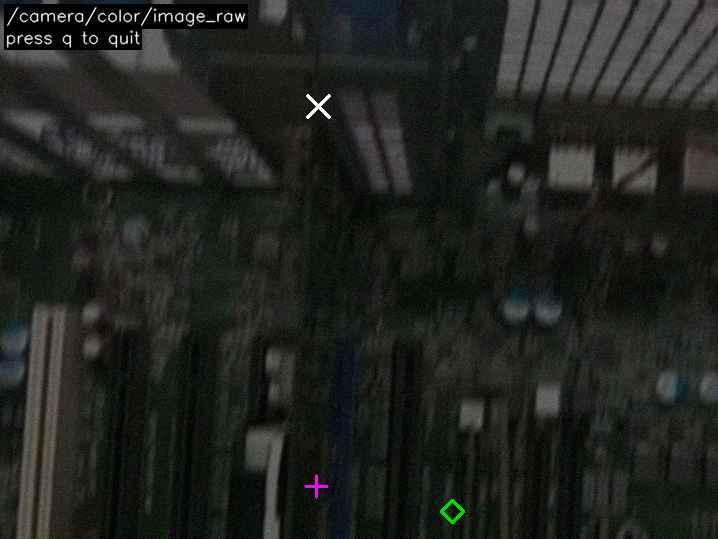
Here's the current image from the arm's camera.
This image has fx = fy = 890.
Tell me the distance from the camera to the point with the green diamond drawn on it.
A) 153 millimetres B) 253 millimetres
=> B
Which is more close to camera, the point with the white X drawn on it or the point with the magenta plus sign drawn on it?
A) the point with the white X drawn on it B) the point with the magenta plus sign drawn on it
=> A
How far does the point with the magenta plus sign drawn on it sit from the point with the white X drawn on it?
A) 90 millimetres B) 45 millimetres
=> A
